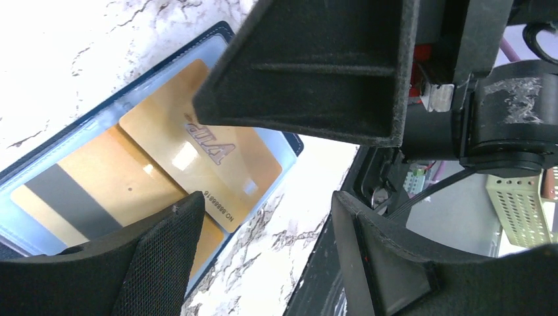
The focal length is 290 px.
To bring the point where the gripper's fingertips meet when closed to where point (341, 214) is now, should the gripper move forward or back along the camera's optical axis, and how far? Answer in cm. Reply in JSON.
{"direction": "back", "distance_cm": 2.3}

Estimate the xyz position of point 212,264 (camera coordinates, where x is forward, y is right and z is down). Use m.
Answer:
(0.174, -0.043, 0.063)

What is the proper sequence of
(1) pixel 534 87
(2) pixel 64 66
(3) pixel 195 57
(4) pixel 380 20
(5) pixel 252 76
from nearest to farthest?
(4) pixel 380 20, (5) pixel 252 76, (2) pixel 64 66, (3) pixel 195 57, (1) pixel 534 87

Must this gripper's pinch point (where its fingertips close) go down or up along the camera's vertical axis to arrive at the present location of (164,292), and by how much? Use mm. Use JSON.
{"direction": "down", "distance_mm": 26}

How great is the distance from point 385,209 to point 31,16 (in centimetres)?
29.8

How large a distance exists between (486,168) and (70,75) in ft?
0.960

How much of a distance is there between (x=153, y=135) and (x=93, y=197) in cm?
3.8

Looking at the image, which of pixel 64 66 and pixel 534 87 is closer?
pixel 64 66

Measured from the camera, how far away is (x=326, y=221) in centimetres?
24.7

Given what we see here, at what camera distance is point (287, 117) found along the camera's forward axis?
0.108 meters

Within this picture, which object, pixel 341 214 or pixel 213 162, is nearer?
pixel 341 214

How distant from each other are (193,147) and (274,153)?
0.056m

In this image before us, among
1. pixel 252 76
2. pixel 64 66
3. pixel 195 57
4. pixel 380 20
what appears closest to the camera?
pixel 380 20

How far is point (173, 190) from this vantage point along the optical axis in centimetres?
14.6

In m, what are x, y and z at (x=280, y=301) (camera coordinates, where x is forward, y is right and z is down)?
(0.212, -0.001, 0.104)

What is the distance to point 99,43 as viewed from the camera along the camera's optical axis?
0.132 m

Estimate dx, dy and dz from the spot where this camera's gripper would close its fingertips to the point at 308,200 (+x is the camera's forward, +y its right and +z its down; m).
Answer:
(0.081, 0.029, 0.013)

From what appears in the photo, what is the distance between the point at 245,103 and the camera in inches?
4.34

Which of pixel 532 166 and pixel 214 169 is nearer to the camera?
pixel 214 169

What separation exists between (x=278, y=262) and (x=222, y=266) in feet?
0.157

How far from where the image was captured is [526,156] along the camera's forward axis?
213 mm

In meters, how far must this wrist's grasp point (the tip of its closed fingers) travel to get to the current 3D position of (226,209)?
0.030

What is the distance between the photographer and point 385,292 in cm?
7.5

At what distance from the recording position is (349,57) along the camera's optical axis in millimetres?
88

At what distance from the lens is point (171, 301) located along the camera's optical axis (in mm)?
102

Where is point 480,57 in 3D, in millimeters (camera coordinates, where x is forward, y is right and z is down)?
(76, 54, -28)

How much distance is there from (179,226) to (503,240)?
82.2cm
